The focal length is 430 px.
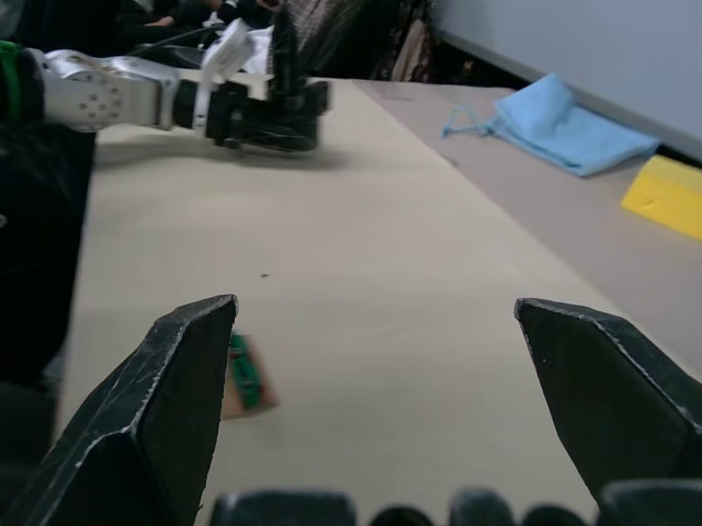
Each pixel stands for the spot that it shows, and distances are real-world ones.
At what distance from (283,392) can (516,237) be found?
27.3 centimetres

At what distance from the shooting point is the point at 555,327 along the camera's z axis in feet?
0.28

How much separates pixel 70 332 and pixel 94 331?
1.2 cm

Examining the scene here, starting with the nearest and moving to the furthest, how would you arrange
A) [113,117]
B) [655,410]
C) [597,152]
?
1. [655,410]
2. [113,117]
3. [597,152]

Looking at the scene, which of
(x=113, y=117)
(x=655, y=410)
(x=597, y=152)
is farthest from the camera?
(x=597, y=152)

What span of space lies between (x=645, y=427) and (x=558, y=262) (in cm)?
34.2

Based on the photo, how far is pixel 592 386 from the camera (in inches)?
3.01

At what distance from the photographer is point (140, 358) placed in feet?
0.22

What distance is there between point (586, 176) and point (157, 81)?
52.1 centimetres

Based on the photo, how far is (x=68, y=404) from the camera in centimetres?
20.2

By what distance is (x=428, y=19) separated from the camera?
1.19 metres

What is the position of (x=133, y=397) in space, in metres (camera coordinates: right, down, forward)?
(-0.031, 0.019, 0.060)

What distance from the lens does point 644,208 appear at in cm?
48.5

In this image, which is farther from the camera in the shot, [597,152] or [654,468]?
[597,152]

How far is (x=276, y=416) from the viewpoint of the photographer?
217 millimetres

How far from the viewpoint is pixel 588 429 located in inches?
3.10

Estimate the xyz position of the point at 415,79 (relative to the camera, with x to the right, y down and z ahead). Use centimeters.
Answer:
(17.6, -51.9, 122.4)

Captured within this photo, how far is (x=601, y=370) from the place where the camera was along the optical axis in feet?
0.24

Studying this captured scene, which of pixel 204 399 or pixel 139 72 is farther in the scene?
pixel 139 72

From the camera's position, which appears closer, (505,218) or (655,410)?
(655,410)

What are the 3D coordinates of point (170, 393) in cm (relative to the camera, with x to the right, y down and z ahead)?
(-2.8, 2.0, 6.5)

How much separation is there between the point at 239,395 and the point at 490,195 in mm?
354

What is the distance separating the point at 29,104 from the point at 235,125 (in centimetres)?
16.5
